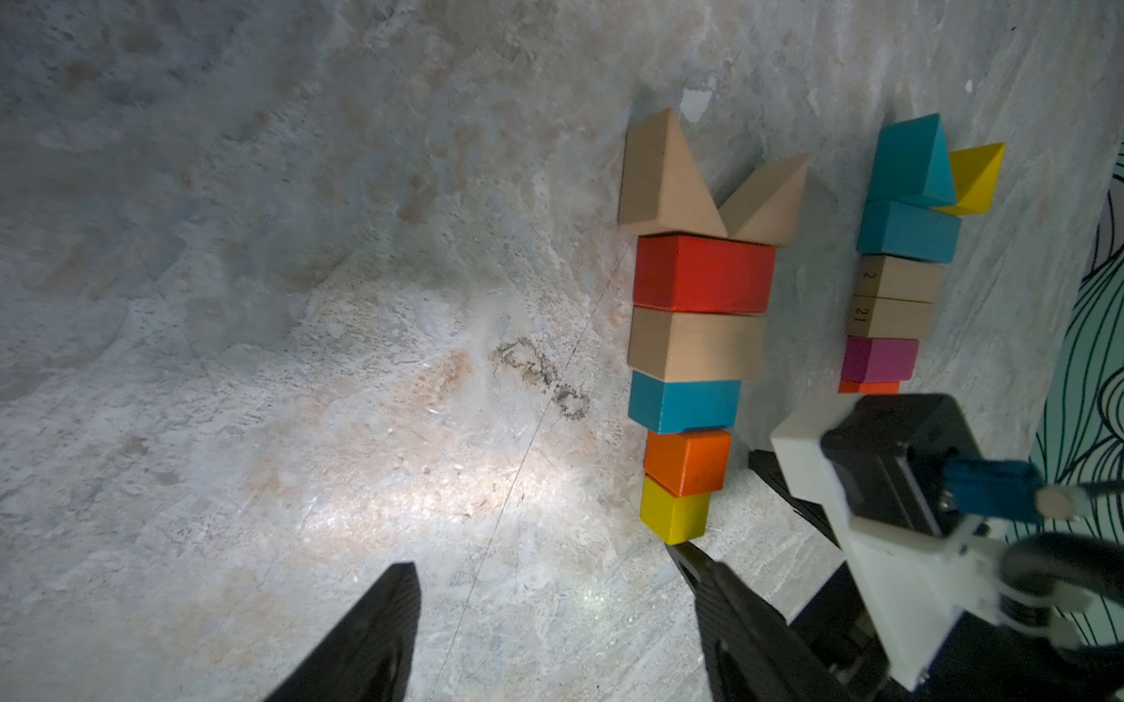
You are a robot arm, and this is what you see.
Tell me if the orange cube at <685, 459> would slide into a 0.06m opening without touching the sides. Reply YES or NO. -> YES
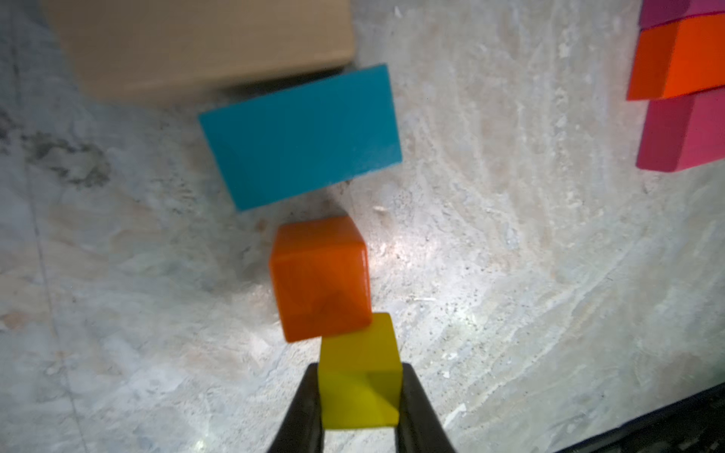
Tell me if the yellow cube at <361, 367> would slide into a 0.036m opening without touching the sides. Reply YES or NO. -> YES
